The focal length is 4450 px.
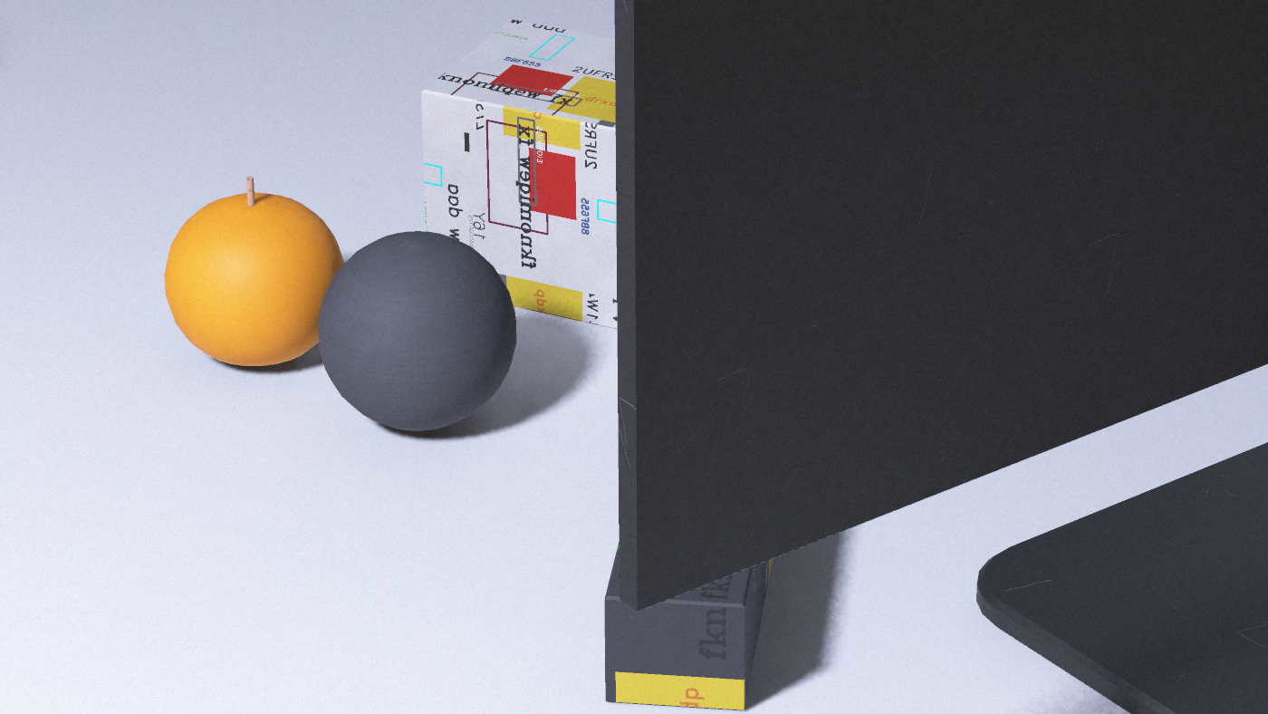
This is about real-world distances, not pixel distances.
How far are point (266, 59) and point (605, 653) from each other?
0.487 meters

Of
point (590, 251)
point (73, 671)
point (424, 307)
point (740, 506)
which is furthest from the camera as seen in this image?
point (590, 251)

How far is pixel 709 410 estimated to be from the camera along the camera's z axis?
1.166 meters

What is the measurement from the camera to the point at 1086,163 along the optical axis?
1.218 m

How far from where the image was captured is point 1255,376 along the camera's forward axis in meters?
1.514

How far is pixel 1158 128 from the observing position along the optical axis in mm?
1230

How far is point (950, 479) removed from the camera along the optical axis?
123.4cm

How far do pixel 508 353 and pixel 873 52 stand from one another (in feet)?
1.115

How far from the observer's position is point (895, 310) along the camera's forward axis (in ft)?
3.918

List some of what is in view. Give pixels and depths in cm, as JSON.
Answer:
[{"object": "ball", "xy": [417, 331], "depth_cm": 144.3}]

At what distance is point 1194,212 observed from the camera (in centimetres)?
125.3

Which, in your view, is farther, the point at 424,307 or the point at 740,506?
the point at 424,307

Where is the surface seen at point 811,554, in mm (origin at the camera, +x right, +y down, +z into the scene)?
(56, 63, 1411)

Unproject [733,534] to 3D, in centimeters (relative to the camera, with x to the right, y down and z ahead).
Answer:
(2.7, 4.7, 118.9)

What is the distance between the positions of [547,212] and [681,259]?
40.1 cm

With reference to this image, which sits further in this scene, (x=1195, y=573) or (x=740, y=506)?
(x=1195, y=573)

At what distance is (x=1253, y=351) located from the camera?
4.239ft

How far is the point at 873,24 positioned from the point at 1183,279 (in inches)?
6.30
